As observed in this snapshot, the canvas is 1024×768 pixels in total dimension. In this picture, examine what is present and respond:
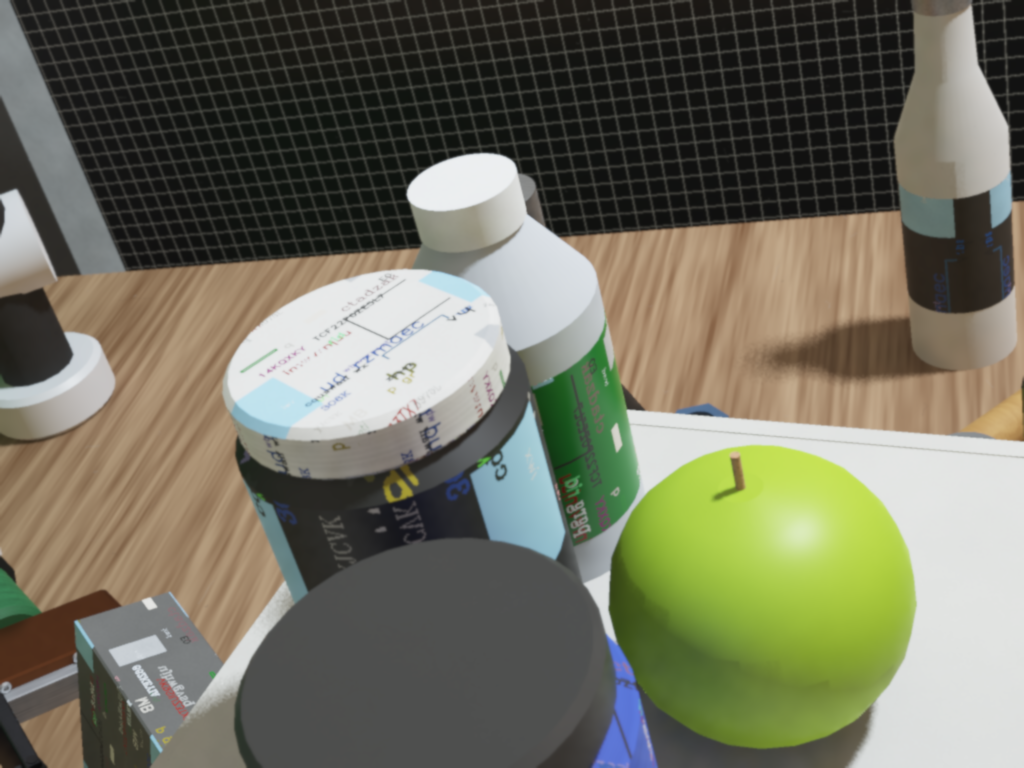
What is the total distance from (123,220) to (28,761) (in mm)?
957

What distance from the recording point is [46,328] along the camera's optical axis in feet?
3.397

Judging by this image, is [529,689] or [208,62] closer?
[529,689]

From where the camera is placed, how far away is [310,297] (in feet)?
1.261

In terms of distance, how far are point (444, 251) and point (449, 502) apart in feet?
0.287

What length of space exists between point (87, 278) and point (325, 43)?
29.3 cm

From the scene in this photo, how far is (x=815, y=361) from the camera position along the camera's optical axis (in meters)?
0.927

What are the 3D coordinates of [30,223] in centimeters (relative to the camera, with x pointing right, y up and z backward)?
(-31.6, 10.5, -100.2)

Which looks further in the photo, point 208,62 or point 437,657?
point 208,62

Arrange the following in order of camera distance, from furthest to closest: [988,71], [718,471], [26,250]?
[988,71]
[26,250]
[718,471]

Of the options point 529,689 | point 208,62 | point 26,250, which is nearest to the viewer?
point 529,689

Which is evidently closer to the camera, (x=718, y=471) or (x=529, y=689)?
(x=529, y=689)

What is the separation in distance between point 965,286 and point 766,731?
1.792 ft

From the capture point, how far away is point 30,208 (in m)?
3.154

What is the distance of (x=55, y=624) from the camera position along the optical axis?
0.686 meters

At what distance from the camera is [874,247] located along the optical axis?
1014 mm

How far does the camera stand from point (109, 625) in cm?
57.8

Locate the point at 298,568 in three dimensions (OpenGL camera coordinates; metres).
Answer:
(-0.051, -0.044, -0.366)

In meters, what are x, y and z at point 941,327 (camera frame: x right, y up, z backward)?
(0.246, 0.032, -0.876)

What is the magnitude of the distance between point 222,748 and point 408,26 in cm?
95.9

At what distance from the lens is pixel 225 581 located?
88.2cm

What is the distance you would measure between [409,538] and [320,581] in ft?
0.094

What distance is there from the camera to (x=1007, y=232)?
847 mm
